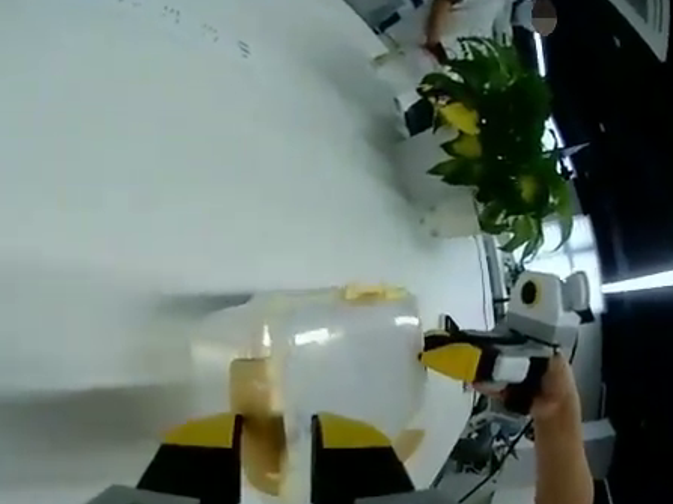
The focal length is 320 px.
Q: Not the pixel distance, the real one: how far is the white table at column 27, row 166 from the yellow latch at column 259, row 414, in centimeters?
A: approx. 16.4 cm
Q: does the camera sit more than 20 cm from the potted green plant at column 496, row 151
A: yes
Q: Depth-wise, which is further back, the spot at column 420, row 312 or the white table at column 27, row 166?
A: the spot at column 420, row 312
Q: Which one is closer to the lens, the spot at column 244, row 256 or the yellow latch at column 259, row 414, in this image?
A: the yellow latch at column 259, row 414
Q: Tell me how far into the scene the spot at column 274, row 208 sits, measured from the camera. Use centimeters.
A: approx. 25.4 cm
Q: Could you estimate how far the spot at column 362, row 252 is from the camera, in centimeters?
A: approx. 36.4 cm
